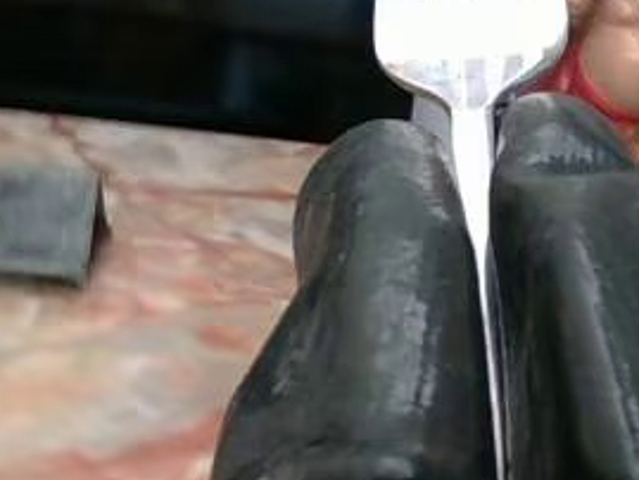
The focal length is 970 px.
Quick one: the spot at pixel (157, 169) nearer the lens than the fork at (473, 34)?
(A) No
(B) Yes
(A) No
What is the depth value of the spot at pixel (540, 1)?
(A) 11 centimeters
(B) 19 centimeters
(A) 11 centimeters
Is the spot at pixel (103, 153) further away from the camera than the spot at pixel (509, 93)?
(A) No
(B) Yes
(B) Yes
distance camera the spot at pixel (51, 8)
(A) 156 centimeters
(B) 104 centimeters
(B) 104 centimeters
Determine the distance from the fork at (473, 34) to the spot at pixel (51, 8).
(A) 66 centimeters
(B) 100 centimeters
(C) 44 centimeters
(B) 100 centimeters
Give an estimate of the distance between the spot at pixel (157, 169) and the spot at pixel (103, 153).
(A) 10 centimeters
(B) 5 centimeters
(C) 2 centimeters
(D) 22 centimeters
(B) 5 centimeters
